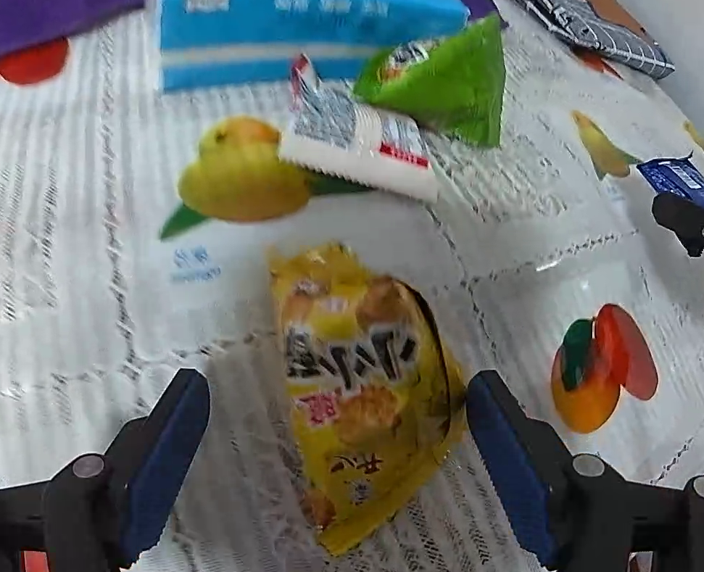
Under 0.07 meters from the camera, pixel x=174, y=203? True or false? False.
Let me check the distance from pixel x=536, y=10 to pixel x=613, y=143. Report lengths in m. approx 0.196 meters
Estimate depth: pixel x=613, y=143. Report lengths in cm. Looks like 28.0 centimeters.
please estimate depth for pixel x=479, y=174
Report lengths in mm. That's 208 millimeters.
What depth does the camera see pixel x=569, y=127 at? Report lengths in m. Maybe 0.264 meters.
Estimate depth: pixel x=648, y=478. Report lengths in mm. Close to 158 millimeters.
